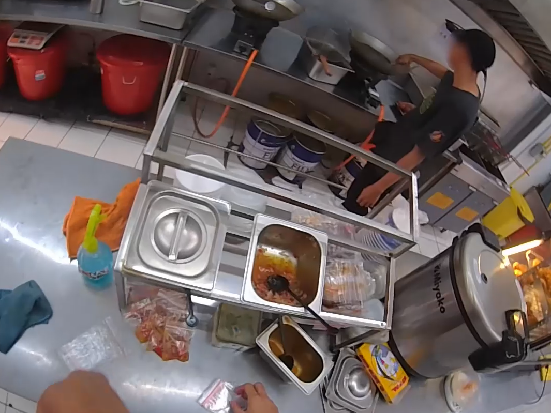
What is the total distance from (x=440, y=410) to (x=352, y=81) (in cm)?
186.2

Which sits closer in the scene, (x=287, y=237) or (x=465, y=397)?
(x=287, y=237)

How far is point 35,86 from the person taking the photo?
1586 millimetres

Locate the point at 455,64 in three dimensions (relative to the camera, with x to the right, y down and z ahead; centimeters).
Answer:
(80.9, -66.4, 117.1)

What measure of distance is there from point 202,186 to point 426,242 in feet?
8.879

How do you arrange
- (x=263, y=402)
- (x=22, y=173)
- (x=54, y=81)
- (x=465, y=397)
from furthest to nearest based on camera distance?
1. (x=54, y=81)
2. (x=465, y=397)
3. (x=22, y=173)
4. (x=263, y=402)

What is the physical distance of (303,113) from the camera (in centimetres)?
241.6

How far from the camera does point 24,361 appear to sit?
456 millimetres

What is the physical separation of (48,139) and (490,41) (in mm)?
2483

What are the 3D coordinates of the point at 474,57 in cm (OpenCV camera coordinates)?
(85.9, -67.0, 107.0)

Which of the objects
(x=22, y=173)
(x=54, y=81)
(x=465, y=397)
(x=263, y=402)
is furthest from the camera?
(x=54, y=81)

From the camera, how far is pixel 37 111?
1.736m

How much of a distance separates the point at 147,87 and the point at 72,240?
1.463 metres

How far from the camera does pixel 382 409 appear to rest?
0.759 meters

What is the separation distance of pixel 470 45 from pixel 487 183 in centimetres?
157.6

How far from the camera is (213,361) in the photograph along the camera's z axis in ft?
2.176

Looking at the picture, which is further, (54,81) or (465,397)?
(54,81)

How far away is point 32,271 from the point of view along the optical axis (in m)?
0.594

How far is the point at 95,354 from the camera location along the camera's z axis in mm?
558

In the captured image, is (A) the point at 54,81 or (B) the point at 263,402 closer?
(B) the point at 263,402

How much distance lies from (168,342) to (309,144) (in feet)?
5.827

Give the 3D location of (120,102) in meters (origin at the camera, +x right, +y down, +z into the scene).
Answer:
(-1.019, -0.706, 1.840)

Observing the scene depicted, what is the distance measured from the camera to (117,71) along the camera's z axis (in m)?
1.690
